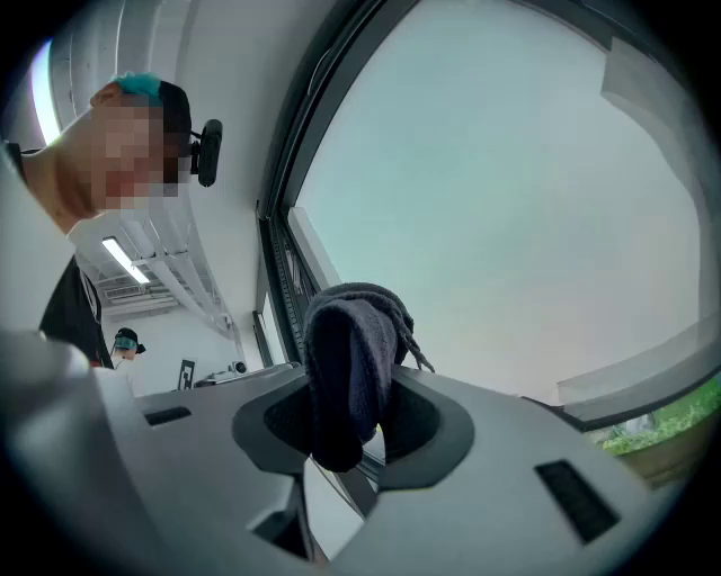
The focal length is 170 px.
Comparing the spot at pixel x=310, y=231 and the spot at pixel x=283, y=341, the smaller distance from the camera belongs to the spot at pixel x=283, y=341.
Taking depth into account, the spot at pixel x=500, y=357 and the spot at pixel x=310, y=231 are 55.9 cm apart.
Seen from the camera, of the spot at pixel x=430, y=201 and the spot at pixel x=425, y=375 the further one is the spot at pixel x=430, y=201.
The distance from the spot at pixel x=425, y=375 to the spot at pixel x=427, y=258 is 22.6 cm.
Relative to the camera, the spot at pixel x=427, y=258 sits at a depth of 27.1 cm.
